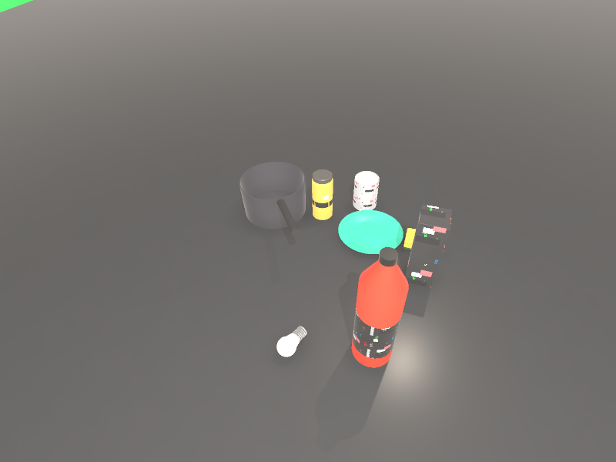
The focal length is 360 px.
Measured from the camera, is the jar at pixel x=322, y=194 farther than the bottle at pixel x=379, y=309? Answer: yep
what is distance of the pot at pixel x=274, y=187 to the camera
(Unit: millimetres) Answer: About 1219 mm.
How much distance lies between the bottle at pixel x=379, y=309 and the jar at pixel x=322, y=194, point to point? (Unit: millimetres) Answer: My estimate is 490 mm.
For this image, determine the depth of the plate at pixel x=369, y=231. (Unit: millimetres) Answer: Looks like 1067 mm.
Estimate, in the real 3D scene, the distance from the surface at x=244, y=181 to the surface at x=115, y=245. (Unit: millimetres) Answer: Somewhere around 425 mm.
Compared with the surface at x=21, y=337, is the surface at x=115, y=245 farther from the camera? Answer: yep
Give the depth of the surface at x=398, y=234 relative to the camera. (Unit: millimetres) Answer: The camera is 1041 mm from the surface at x=398, y=234.
